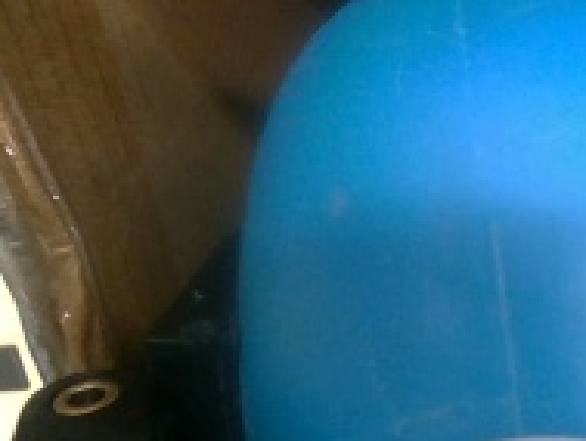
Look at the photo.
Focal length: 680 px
<question>Point (75, 141) and point (13, 206): distance (cm)?</question>
<answer>1.3</answer>
<question>Tell me how much more distant point (128, 82) is than point (13, 206). (Unit: cm)</question>
<answer>2.2</answer>
<question>Which has the larger distance to the camera, point (4, 200) or point (131, 57)?</question>
<answer>point (131, 57)</answer>
<question>How far is point (128, 82) to point (60, 144) (cm)?</question>
<answer>1.9</answer>
<question>Along the viewing direction, how far away is point (60, 144) (cm)?</question>
<answer>8.0</answer>
<question>Can you estimate how far point (4, 200) is from point (54, 85) (cm)?</question>
<answer>1.5</answer>
